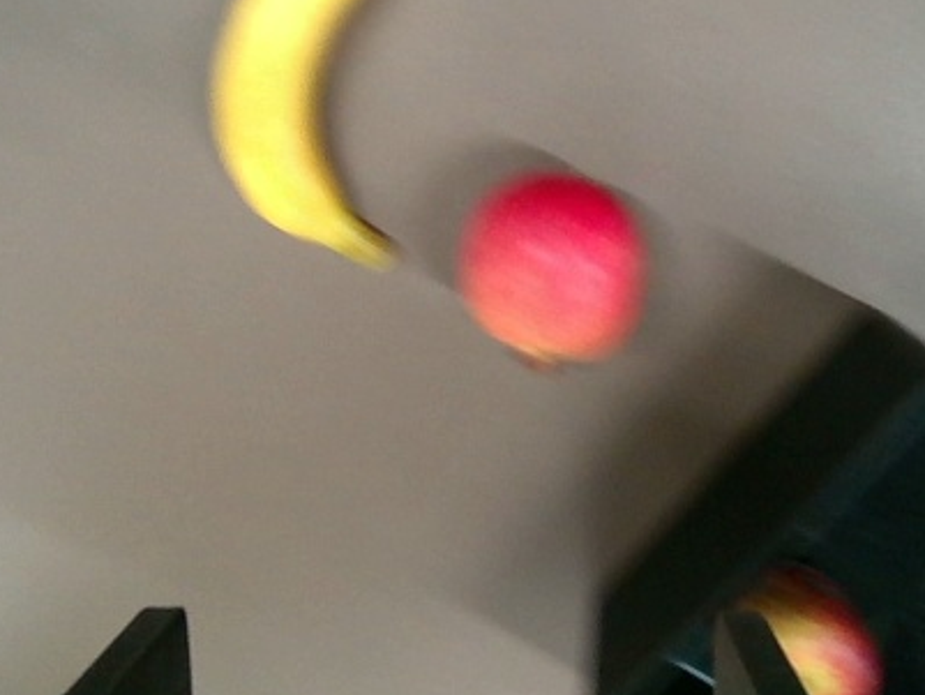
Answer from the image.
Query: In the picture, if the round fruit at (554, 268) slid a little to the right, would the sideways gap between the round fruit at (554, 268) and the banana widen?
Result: Yes
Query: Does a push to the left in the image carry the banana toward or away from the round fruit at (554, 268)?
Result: Away from
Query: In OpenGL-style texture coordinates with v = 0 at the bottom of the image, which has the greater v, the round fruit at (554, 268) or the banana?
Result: The banana
